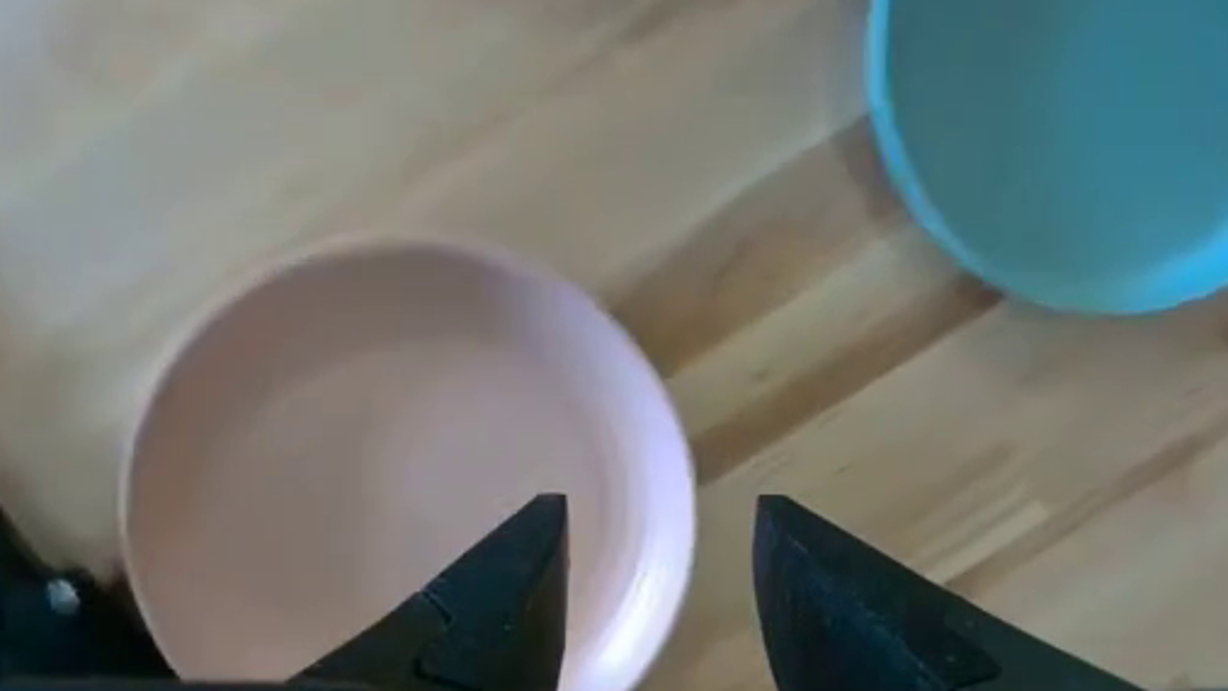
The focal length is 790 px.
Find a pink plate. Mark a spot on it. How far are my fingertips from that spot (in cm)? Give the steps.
Where the fingertips would meet: at (673, 531), depth ~ 11.0 cm
Pink plate: at (408, 386), depth ~ 28.9 cm
Forward = object depth - fingertip depth = 28.9 - 11.0 = 17.9 cm
Right of the fingertips ~ -8.0 cm
Down from the fingertips ~ -2.2 cm
Distance = sqrt(forward**2 + right**2 + down**2) = sqrt(17.9**2 + (-8.0)**2 + (-2.2)**2) = 19.7 cm
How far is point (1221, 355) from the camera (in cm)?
31.0
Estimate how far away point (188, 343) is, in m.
0.26
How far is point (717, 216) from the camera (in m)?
0.29
